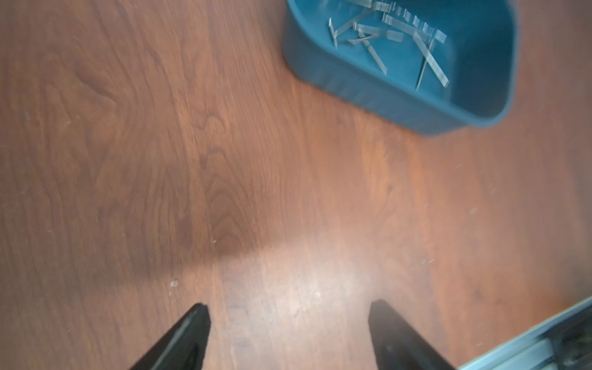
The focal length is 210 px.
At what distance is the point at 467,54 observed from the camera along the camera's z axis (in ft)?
0.862

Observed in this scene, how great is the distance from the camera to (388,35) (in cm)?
25.9

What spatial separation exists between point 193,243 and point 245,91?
147mm

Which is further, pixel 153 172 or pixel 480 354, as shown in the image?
pixel 480 354

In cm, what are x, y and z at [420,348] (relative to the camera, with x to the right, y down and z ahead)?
(4.0, 4.7, 6.4)

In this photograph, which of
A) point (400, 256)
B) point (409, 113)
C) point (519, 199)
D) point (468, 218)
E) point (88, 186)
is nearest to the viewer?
point (88, 186)

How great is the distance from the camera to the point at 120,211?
0.572ft

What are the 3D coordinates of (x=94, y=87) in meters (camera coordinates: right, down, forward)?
(-0.171, -0.081, 0.179)

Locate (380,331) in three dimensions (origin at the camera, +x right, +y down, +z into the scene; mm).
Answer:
(36, 54, 83)

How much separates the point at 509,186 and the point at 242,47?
38.9 centimetres

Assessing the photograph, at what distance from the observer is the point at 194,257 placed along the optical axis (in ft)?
0.607

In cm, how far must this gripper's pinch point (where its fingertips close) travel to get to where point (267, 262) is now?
11.0

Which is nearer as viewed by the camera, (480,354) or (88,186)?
(88,186)

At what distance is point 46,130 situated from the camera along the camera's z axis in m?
0.168

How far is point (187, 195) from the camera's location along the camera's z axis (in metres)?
0.188

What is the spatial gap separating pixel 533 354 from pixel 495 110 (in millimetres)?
306

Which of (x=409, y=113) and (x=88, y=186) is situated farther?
(x=409, y=113)

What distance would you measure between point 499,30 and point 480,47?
1.9 centimetres

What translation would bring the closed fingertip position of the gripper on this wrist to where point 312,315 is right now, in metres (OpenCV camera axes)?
(0.020, 0.070, 0.112)

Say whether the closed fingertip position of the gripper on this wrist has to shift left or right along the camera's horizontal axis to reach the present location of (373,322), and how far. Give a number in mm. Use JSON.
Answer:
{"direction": "right", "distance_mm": 35}

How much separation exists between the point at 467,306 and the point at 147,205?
0.371m

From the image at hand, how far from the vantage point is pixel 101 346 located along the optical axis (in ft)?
0.530

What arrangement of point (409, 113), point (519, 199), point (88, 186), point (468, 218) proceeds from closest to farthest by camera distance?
point (88, 186)
point (409, 113)
point (468, 218)
point (519, 199)

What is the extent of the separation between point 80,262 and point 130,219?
4.6cm

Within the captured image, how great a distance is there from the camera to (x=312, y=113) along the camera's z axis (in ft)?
0.746

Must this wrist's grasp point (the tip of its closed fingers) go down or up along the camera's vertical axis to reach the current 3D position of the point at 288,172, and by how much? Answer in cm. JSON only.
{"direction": "up", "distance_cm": 6.5}

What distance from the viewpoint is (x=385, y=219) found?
0.238m
